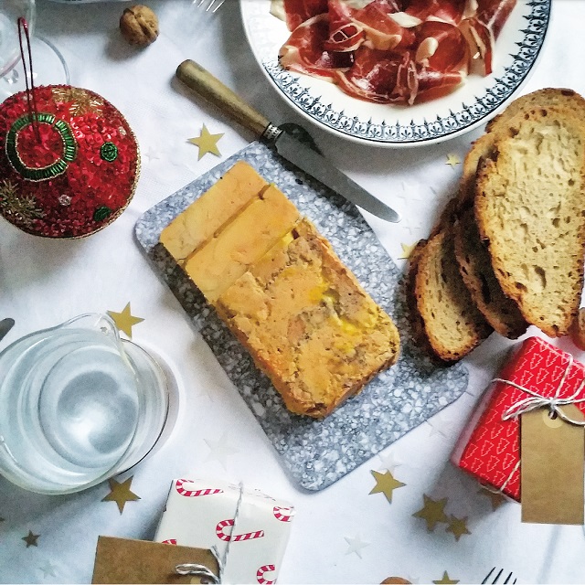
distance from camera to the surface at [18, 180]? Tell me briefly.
It's roughly 64.3 cm from the lens.
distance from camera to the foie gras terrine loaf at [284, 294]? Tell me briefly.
It's roughly 71.3 cm from the lens.
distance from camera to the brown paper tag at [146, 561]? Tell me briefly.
It's roughly 66.2 cm from the lens.
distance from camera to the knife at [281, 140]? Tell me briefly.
It's roughly 75.5 cm from the lens.
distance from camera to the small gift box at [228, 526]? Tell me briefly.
It's roughly 68.9 cm from the lens.
